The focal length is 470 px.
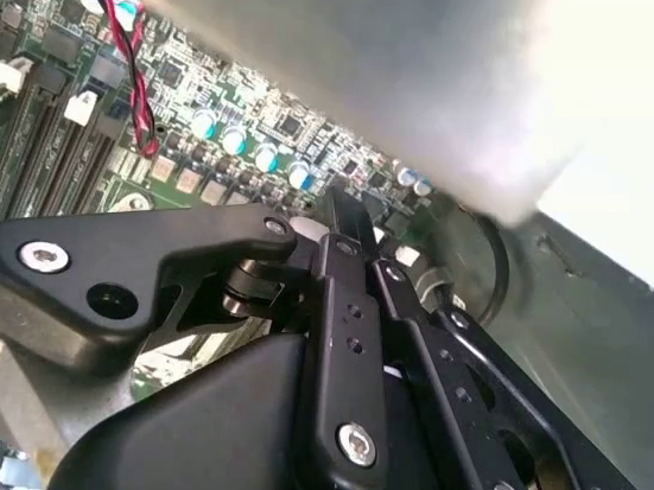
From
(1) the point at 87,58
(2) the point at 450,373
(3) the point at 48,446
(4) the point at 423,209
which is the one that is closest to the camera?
(3) the point at 48,446

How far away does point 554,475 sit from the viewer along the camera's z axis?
0.283 ft

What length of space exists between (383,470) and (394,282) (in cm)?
6.4

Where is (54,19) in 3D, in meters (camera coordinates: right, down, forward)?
(-0.087, -0.072, 0.145)

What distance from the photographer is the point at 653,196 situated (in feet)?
0.159

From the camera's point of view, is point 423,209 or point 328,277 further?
point 423,209

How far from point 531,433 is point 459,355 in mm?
21

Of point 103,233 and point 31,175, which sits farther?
point 31,175

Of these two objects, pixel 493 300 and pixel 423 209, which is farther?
pixel 423 209

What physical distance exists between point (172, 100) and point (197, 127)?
14mm

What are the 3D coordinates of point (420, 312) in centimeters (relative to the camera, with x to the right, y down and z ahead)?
(2.3, 1.6, 11.4)

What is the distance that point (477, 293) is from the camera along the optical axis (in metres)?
0.182

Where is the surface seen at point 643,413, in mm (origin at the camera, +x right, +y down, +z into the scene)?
(78, 42, 117)

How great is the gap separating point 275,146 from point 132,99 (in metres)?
0.053

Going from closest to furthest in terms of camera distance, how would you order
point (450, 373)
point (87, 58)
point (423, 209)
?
1. point (450, 373)
2. point (87, 58)
3. point (423, 209)

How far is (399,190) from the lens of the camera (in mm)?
201

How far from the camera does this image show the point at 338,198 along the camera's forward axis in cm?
15.5

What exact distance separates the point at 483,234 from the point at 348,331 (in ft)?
0.380

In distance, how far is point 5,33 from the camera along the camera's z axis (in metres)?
0.145

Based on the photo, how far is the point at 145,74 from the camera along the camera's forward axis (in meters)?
0.155

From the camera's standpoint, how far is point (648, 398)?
0.382ft

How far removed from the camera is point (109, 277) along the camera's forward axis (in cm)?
7.0

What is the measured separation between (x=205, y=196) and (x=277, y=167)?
3.0 cm
